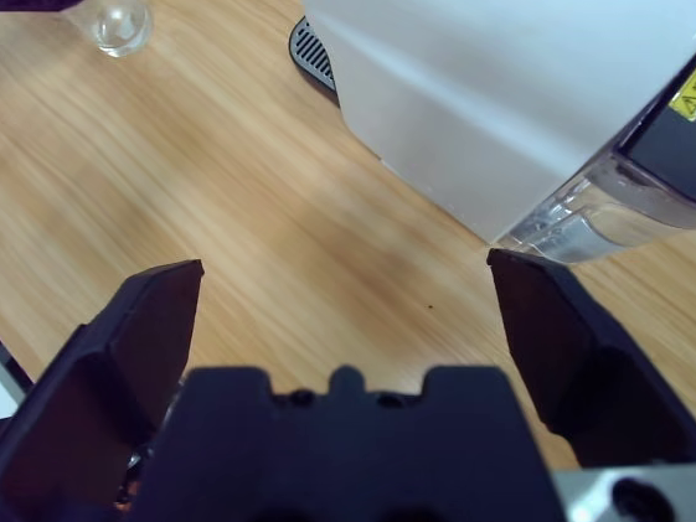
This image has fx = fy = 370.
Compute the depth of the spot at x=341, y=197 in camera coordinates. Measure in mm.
345 mm
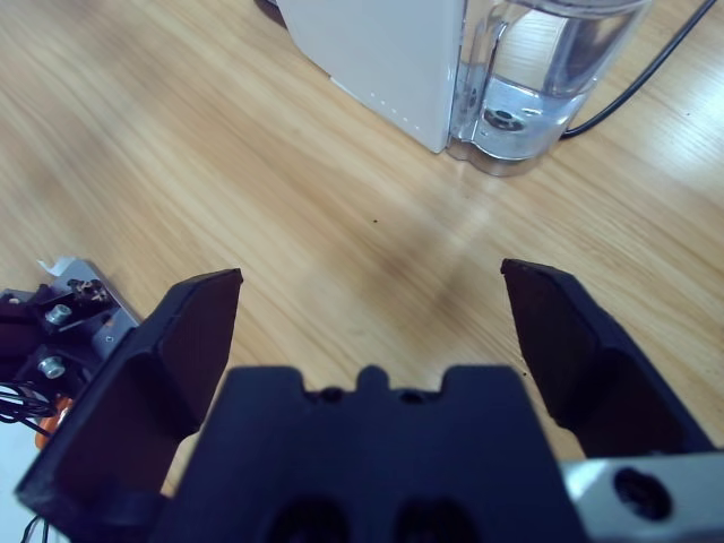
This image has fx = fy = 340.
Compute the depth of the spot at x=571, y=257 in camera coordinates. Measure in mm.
249 mm
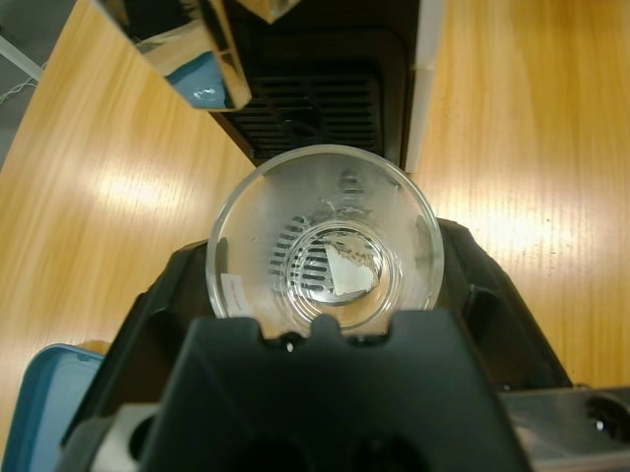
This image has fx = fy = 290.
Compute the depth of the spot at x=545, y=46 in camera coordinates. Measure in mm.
202 mm
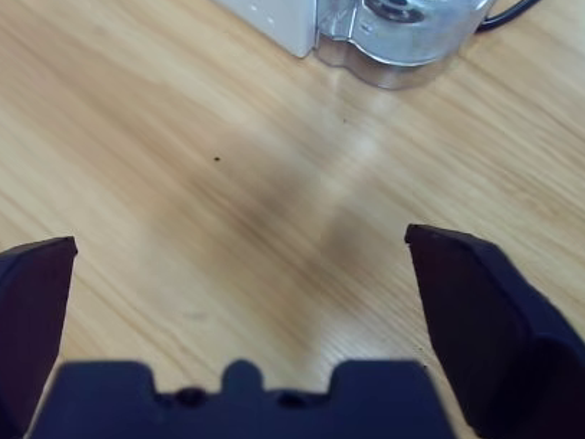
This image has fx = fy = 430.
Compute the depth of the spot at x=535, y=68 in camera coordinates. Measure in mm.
255 mm
